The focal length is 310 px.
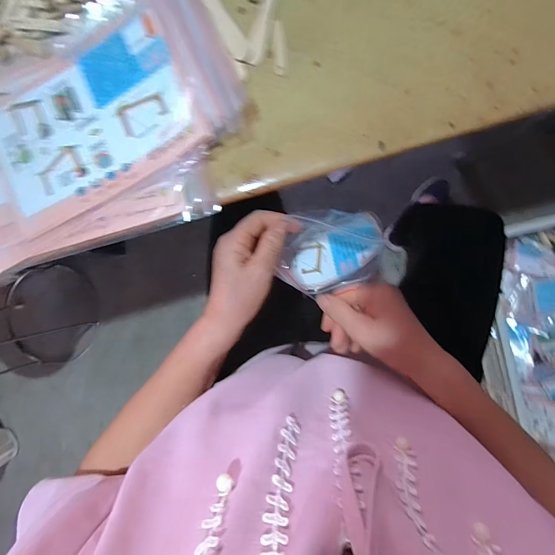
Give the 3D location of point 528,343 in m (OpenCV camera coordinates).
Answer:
(0.647, 0.169, 0.806)

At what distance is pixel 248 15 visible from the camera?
0.28m

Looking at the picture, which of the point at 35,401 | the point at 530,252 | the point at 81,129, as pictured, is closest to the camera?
the point at 81,129

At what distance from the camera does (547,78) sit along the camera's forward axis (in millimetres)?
251

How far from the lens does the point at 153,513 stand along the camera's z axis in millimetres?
186

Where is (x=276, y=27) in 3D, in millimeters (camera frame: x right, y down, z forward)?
(-1, -224, 281)

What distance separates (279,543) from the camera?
174mm

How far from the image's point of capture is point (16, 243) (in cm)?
30.7

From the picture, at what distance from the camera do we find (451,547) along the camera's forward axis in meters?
0.19

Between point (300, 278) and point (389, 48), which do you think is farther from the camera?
point (300, 278)

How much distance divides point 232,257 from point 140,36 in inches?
8.55

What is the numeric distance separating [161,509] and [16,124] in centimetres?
36.9

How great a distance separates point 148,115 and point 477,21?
293mm

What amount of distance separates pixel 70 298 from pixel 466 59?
1.27 meters

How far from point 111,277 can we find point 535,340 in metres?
1.30

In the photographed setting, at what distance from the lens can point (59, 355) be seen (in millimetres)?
1125

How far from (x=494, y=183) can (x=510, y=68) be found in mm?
864

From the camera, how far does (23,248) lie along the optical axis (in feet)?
1.01

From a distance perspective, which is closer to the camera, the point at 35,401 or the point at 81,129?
the point at 81,129

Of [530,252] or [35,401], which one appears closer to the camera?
[530,252]

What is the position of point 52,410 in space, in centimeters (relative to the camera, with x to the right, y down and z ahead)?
(-83.5, 49.3, 116.1)

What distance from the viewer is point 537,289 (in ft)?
2.63

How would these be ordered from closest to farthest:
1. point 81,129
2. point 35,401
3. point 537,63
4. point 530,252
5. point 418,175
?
point 537,63 → point 81,129 → point 530,252 → point 418,175 → point 35,401
